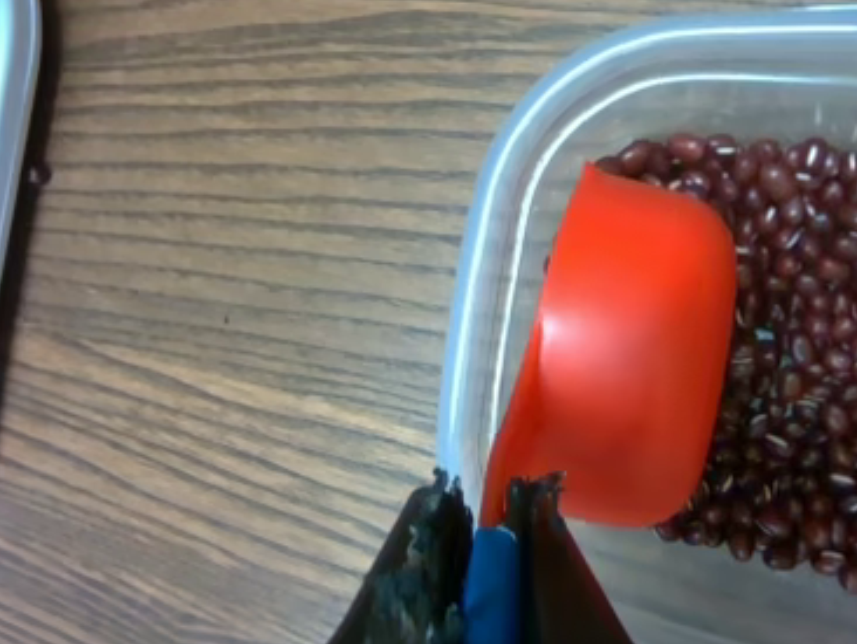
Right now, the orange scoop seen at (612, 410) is 2.7 centimetres from the gripper tips.
